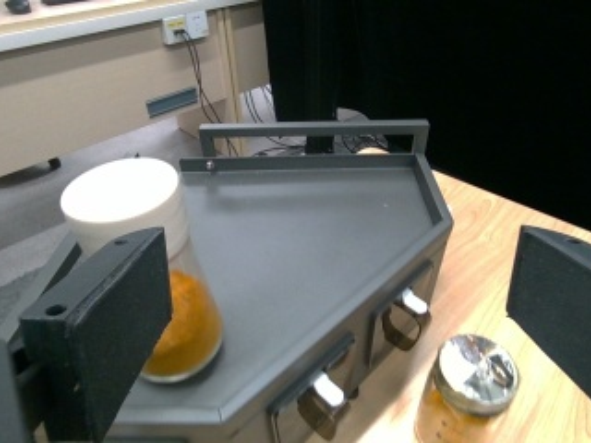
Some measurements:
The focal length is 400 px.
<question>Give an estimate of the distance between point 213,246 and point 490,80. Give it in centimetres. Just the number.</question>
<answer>100.3</answer>
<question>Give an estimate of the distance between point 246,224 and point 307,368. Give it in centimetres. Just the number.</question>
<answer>16.4</answer>
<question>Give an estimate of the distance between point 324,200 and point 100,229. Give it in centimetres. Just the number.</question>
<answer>26.0</answer>
